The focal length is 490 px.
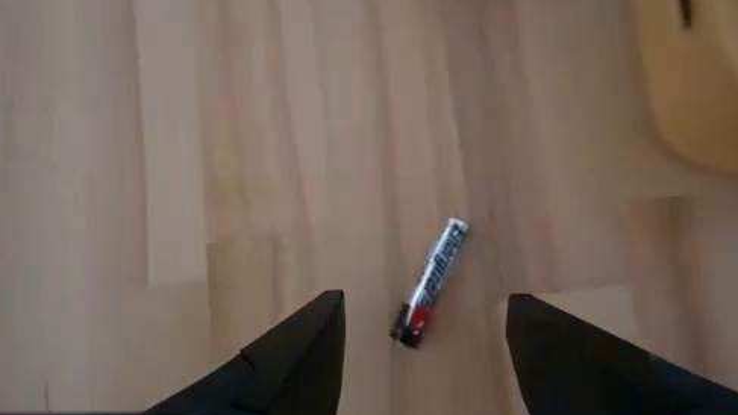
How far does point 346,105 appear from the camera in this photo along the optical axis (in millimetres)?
173

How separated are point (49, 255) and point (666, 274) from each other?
0.209 m

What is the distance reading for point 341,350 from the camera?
0.323 feet

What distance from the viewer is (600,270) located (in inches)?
5.93

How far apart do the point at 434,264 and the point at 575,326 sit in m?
0.071

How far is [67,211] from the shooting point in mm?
180

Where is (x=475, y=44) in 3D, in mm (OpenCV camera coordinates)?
(37, -56, 171)

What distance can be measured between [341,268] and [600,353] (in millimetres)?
100

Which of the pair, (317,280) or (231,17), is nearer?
(317,280)

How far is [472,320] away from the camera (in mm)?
153

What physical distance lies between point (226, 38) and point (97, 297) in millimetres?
104

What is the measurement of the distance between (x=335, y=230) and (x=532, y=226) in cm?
6.4

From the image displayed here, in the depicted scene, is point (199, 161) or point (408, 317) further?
point (199, 161)

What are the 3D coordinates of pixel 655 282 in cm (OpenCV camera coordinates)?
(8.8, 2.3, 14.8)

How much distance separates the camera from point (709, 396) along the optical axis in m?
0.059

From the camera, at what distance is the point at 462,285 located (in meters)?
0.156

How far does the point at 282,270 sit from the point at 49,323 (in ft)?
0.284

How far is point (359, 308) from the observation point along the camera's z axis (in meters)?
0.159

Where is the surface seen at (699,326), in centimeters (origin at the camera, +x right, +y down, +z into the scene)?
(10.0, 3.6, 14.3)

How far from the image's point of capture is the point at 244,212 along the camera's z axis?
0.171 metres
